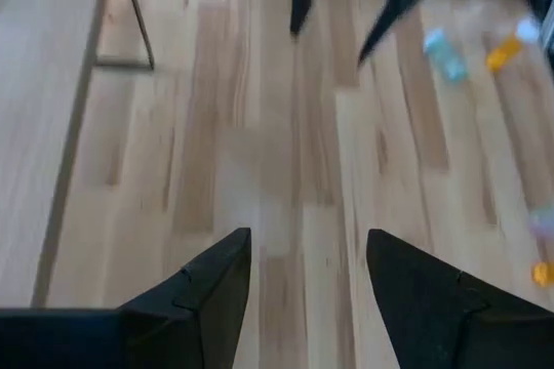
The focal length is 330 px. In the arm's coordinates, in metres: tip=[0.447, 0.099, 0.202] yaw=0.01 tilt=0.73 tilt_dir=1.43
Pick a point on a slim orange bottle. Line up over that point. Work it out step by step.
Slim orange bottle: pixel (527, 30)
Going straight down, the gripper lands at: (267, 292)
Gap right in the image ≈ 0.298 m
Gap up in the image ≈ 0.294 m
Image right, in the arm's axes = (cos(yaw), sin(yaw)) = (cos(0.01), sin(0.01)) = (1.000, 0.010)
Image up, in the arm's axes = (-sin(yaw), cos(yaw)) = (-0.010, 1.000)
Move = gap right · image right + gap up · image up = 0.298 · (1.000, 0.010) + 0.294 · (-0.010, 1.000) = (0.295, 0.297) m
New position = tip + move = (0.447, 0.099) + (0.295, 0.297) = (0.742, 0.396) m
Length of the move = √(0.295² + 0.297²) = 0.419 m
Lined up before moving (within 0.02 m)? 0.419 ≥ 0.02, so no
